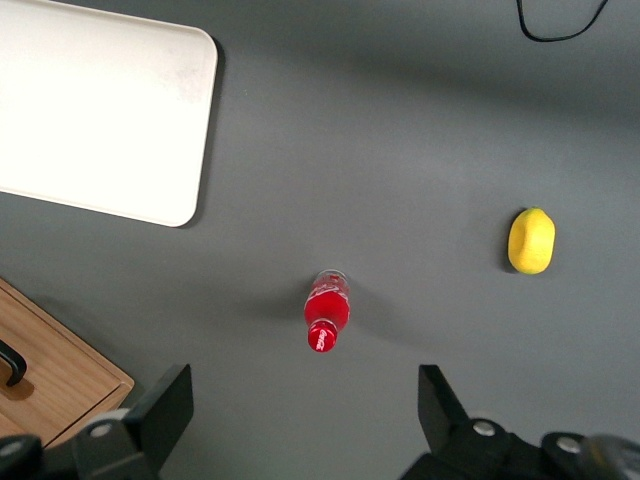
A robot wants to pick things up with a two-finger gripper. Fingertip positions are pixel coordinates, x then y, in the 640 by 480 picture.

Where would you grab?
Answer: [[302, 331], [345, 330]]

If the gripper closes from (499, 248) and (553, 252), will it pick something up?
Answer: Yes

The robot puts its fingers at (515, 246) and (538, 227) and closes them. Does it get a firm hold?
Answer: No

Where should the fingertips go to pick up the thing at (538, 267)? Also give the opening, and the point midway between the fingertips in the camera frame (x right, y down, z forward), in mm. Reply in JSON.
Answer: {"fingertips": [[502, 233], [555, 244]], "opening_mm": 71, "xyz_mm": [268, -2, 503]}

